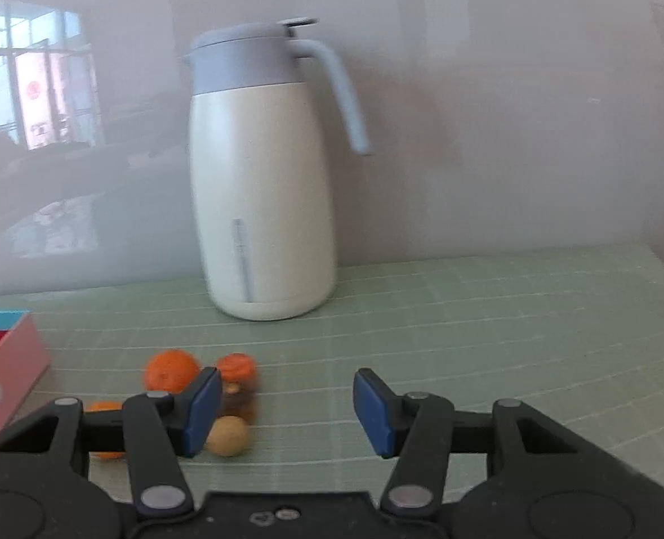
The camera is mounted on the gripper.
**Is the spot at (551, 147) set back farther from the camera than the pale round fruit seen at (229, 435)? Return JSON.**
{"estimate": true}

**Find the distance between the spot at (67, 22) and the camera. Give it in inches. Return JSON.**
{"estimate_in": 14.4}

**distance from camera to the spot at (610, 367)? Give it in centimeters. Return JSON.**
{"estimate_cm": 28.1}

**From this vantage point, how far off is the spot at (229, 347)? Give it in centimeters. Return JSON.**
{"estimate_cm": 34.7}

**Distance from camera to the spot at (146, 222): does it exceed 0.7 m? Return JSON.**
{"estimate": false}

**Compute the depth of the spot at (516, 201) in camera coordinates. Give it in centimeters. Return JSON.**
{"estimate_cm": 47.7}

